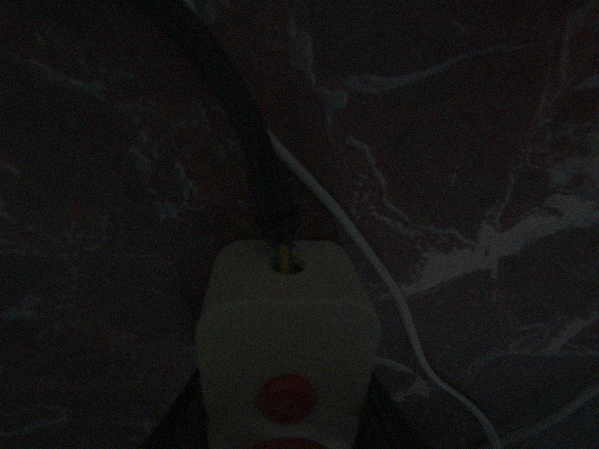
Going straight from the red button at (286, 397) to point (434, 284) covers 71 millimetres.
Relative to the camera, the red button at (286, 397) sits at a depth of 66 millimetres.
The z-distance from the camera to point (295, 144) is 73 millimetres.
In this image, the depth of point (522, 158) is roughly 89 millimetres.
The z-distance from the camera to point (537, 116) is 84 millimetres.
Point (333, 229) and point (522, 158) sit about 66 millimetres from each other.
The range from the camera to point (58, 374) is 88 millimetres.
